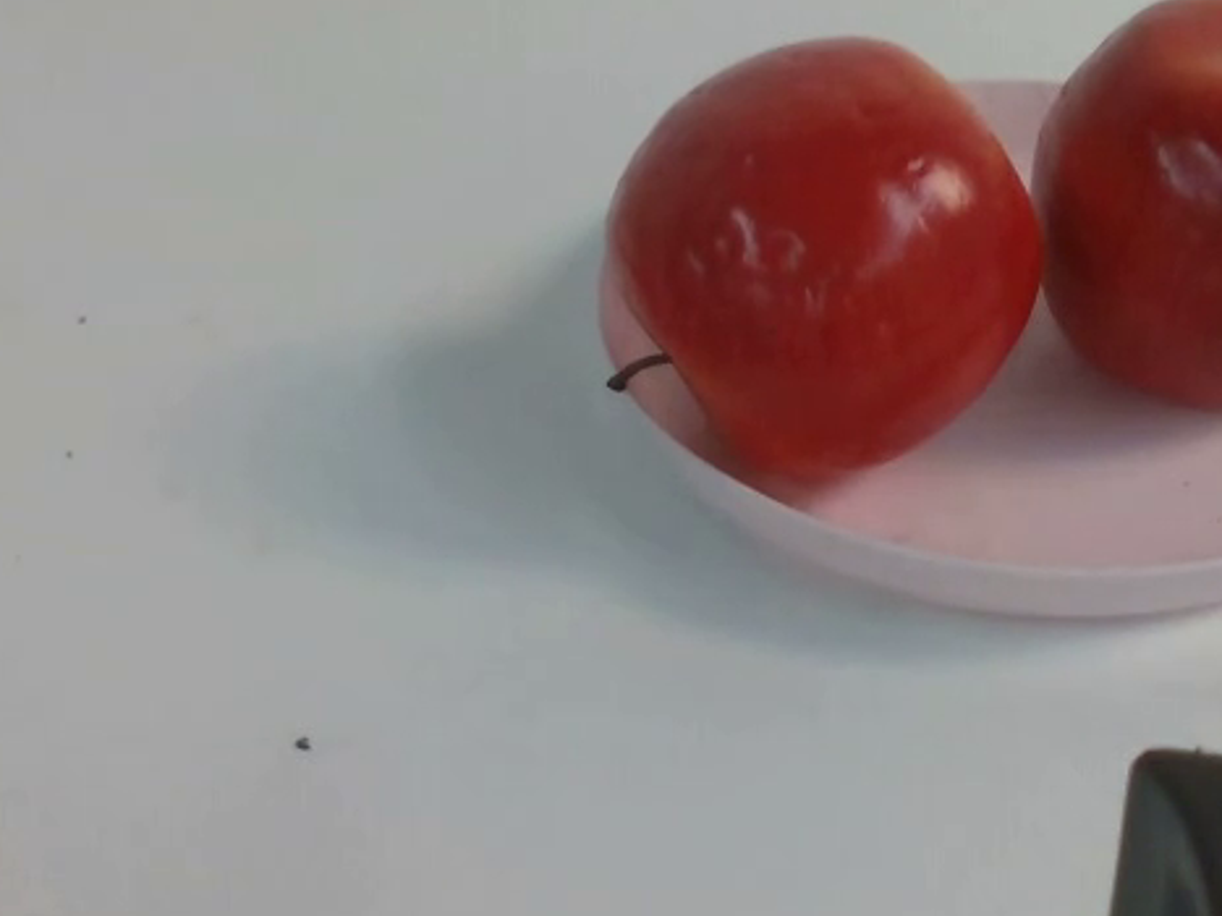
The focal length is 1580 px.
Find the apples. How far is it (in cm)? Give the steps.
Pixel: (825, 255)
Edges: (713, 76), (947, 420)
Span in pixels = sqrt((947 - 713)^2 + (420 - 76)^2) = 416 px
True span ≈ 7.6 cm
Depth = focal length * true span / span in pixels = 1580 * 7.6 / 416 = 28.9 cm
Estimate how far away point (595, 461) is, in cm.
34.0
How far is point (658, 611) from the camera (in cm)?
30.6
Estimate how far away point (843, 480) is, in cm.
32.6
